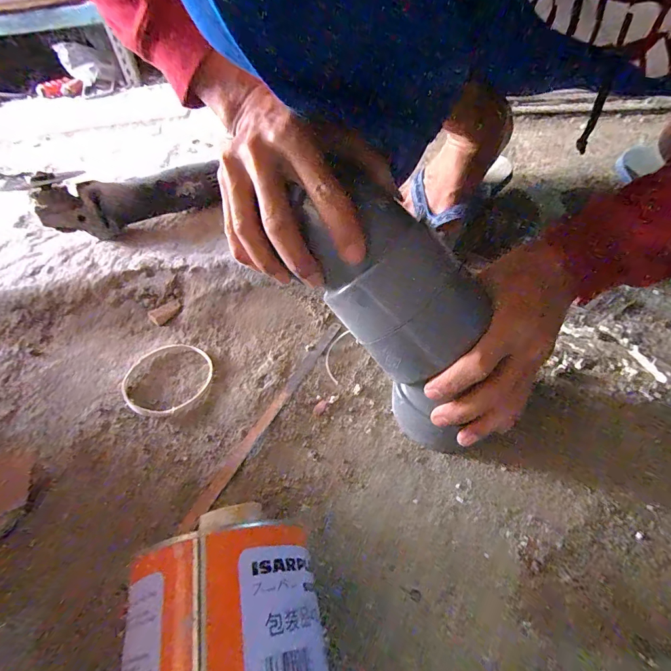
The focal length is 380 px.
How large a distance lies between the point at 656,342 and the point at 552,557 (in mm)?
265

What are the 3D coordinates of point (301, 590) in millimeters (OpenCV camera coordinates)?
(-17, 130, 195)

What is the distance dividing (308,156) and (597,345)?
1.135ft

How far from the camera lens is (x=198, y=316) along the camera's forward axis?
0.461 meters

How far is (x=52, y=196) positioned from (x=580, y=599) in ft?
2.121

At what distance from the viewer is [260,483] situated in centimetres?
31.2

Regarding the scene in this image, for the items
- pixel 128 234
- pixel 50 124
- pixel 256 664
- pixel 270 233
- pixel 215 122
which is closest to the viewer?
pixel 256 664

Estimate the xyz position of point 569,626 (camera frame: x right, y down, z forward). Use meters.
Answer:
(0.148, 0.184, 0.241)

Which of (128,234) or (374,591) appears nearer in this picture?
(374,591)

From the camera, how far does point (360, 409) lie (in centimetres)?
36.0

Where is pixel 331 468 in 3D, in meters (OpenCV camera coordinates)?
(-0.004, 0.111, 0.318)

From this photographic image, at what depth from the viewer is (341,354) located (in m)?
0.407

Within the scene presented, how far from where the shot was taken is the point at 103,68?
3.627 ft

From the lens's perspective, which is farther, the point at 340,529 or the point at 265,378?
the point at 265,378

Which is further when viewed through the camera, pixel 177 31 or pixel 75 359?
pixel 75 359

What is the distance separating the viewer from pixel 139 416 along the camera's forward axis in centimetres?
37.0

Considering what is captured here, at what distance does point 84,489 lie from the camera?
1.046 feet

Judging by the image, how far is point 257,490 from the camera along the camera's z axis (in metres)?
0.308

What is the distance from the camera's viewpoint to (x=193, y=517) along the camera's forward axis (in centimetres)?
29.4

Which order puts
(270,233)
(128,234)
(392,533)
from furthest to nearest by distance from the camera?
(128,234) → (392,533) → (270,233)

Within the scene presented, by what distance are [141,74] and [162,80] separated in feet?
0.185

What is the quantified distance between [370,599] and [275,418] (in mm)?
160

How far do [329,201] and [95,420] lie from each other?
1.031 ft
